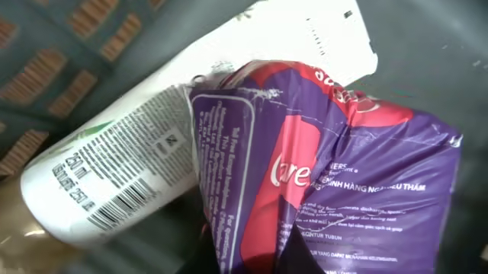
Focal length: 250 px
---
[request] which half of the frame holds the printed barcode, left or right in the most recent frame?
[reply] left
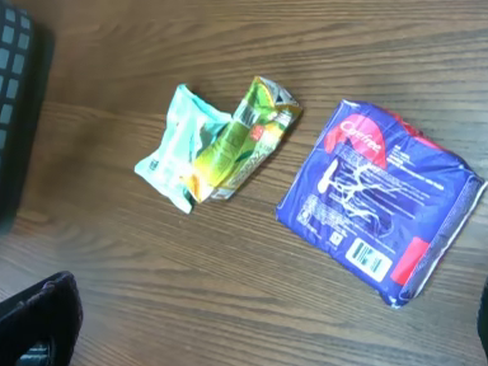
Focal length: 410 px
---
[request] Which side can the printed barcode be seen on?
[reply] right
